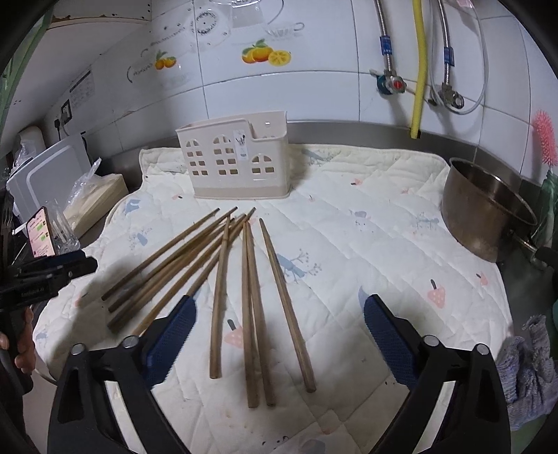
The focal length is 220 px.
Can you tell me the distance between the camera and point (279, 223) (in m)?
0.307

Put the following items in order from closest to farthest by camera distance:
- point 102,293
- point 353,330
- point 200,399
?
1. point 200,399
2. point 353,330
3. point 102,293

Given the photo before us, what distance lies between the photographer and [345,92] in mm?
341

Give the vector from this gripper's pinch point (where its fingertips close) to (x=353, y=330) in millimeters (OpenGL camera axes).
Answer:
(66, -47, -42)

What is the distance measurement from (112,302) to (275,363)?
0.225 metres

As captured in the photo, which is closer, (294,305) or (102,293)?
(294,305)

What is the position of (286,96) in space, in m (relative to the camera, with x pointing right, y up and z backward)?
(0.017, 0.286, -0.370)

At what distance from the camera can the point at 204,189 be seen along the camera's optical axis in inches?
15.15

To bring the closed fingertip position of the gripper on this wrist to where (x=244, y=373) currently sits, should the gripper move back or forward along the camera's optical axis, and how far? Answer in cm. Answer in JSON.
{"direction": "forward", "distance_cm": 2.1}

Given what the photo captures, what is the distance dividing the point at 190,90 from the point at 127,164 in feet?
0.974

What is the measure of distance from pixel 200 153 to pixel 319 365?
354 millimetres

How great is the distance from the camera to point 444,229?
0.260 m

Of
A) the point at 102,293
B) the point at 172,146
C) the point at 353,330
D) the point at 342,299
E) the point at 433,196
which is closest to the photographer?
the point at 353,330

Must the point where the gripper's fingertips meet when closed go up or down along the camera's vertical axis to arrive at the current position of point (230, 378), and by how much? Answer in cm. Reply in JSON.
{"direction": "down", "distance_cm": 8.0}

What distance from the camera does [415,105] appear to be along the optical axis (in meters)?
0.310

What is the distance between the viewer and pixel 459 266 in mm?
203

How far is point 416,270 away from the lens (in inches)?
8.38

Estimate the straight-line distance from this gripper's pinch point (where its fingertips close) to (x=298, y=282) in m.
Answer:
0.096

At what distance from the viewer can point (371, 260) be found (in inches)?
9.24

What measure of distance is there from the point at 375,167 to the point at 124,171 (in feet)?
2.237

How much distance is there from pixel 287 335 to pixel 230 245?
5.79 inches

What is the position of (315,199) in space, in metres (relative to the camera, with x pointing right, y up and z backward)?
(0.062, 0.063, -0.352)

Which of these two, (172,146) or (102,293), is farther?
(172,146)

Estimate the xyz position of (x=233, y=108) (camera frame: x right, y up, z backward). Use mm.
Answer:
(-98, 281, -401)

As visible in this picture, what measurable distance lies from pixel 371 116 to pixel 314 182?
0.193 m

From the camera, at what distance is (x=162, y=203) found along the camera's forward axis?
0.401m

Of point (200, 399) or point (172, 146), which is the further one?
point (172, 146)
